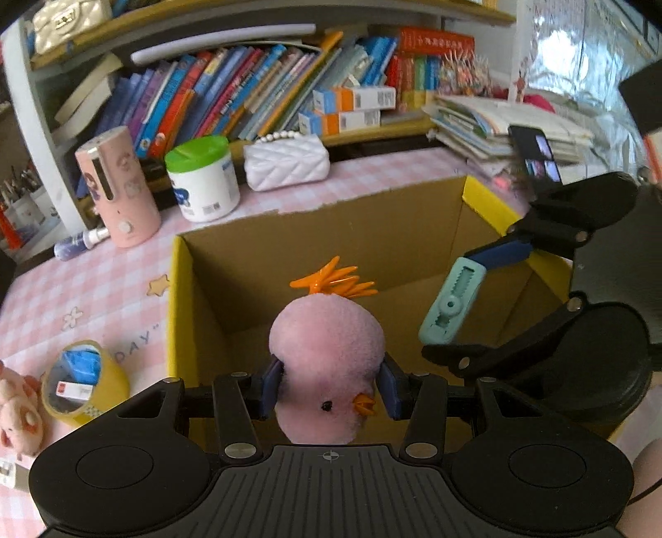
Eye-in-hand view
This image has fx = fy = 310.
> Which lies at a shorter distance from the camera: the spot at pixel x=550, y=250 or the pink plush chick seen at x=327, y=364? Tell me briefly.
Should be the pink plush chick seen at x=327, y=364.
> what depth is the spot at pixel x=305, y=292 at
[inches] Tell me briefly.
It's about 10 inches away.
> Find the distance between the spot at pixel x=566, y=307 and the camera. [inches] Tell me briefly.
It's about 4 inches away.
> depth of the spot at pixel x=67, y=296
[inches] Tell me briefly.
12 inches.
> Is the spot at pixel x=429, y=58 out past 8 inches from the camera?
Yep
